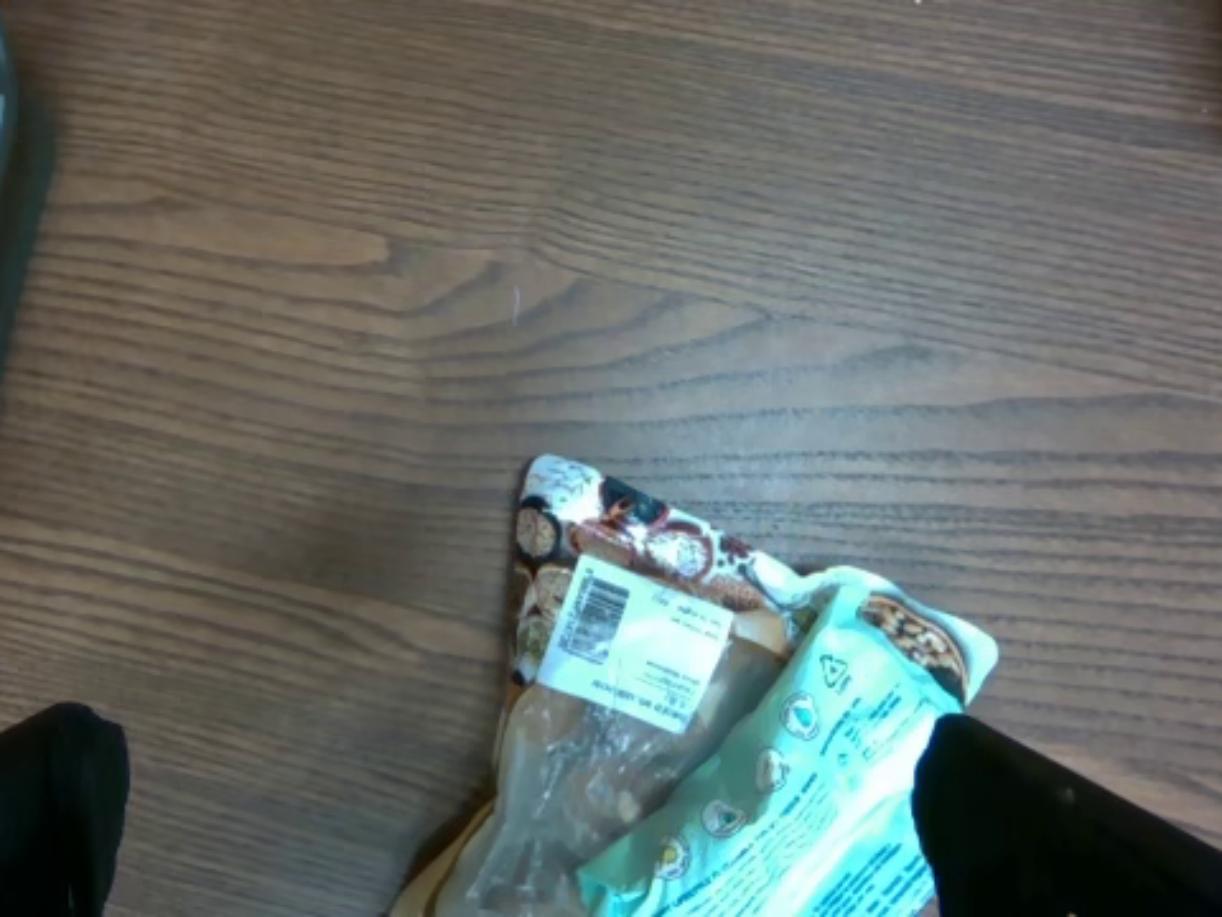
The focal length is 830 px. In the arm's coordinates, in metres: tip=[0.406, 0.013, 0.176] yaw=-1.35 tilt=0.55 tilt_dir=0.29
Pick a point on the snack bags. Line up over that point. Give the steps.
Snack bags: at (714, 739)
Spot straight below the gripper: (527, 623)
Gap right in the picture ≈ 0.054 m
Gap up in the picture ≈ -0.033 m
Picture right, in the arm's axes = (cos(yaw), sin(yaw)) = (cos(-1.35), sin(-1.35)) = (0.219, -0.976)
Picture up, in the arm's axes = (-sin(yaw), cos(yaw)) = (0.976, 0.219)
Move = gap right * picture right + gap up * picture up = 0.054 * (0.219, -0.976) + (-0.033) * (0.976, 0.219) = (-0.020, -0.060) m
Goal = tip + move = (0.406, 0.013) + (-0.020, -0.060) = (0.386, -0.047) m
Distance to move = sqrt((-0.020)^2 + (-0.060)^2) = 0.063 m
Lined up already (within 0.02 m)? 0.063 >= 0.02, so no
